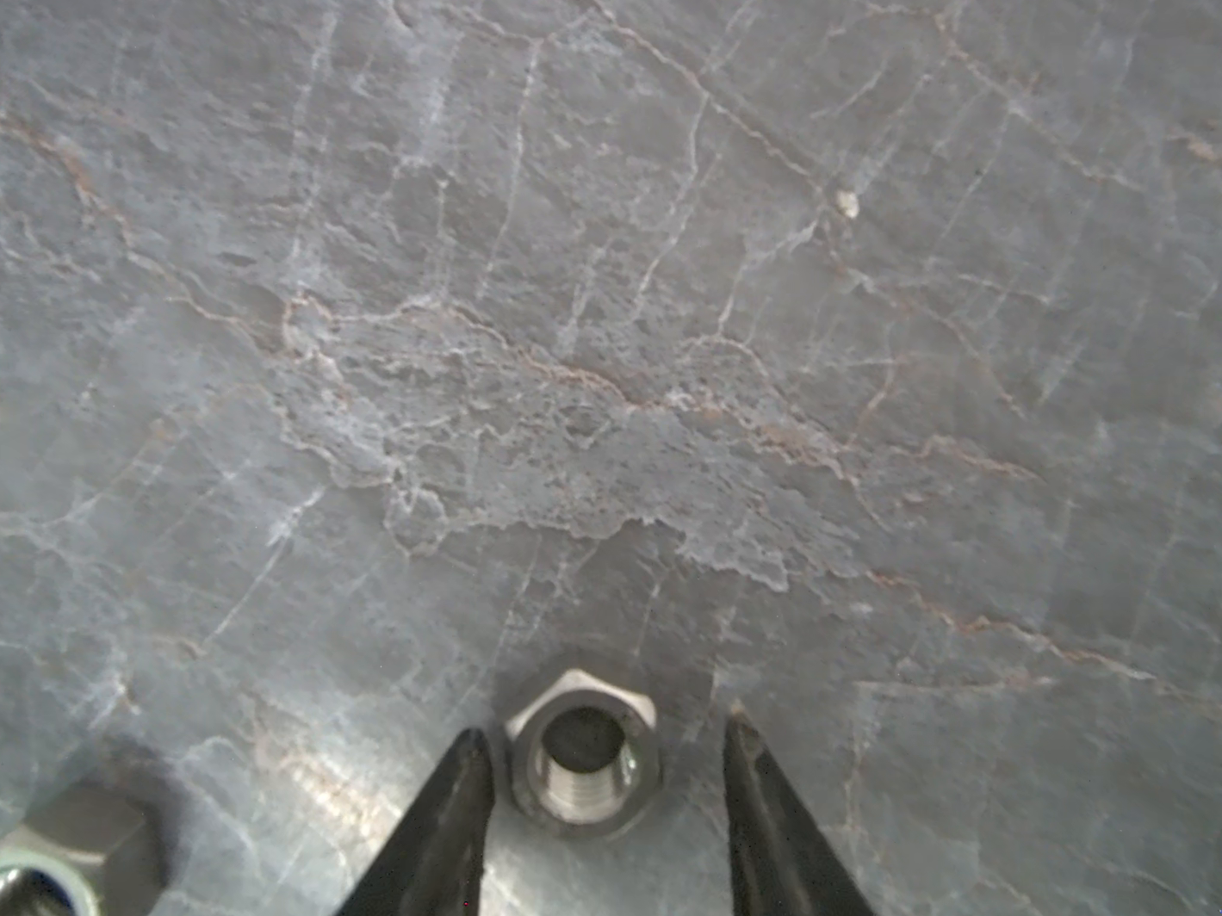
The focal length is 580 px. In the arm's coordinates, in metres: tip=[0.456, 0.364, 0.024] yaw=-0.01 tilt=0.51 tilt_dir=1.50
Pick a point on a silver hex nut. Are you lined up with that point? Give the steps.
Silver hex nut: at (583, 769)
Spot straight below the gripper: (618, 755)
Gap right in the picture ≈ -0.006 m
Gap up in the picture ≈ -0.002 m
Picture right, in the arm's axes = (cos(yaw), sin(yaw)) = (cos(-0.01), sin(-0.01)) = (1.000, -0.010)
Picture up, in the arm's axes = (-sin(yaw), cos(yaw)) = (0.010, 1.000)
Move = gap right × picture right + gap up × picture up = -0.006 × (1.000, -0.010) + (-0.002) × (0.010, 1.000) = (-0.006, -0.002) m
New position = tip + move = (0.456, 0.364) + (-0.006, -0.002) = (0.450, 0.362) m
Distance to move = √((-0.006)² + (-0.002)²) = 0.006 m
Lined up (within 0.02 m)? 0.006 < 0.02, so yes
